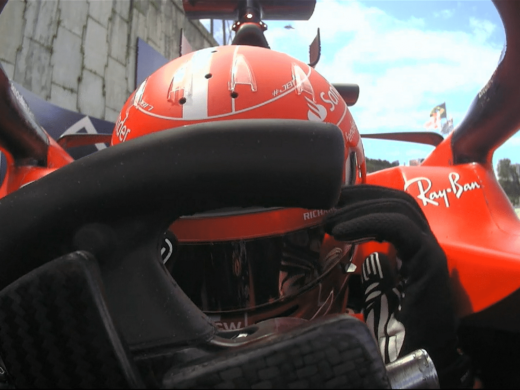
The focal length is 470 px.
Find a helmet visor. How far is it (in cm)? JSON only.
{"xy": [248, 270], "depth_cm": 43.2}
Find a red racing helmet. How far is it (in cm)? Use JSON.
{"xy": [249, 238], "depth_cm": 43.2}
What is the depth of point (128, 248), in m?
0.25
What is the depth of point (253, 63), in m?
0.48
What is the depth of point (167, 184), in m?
0.24
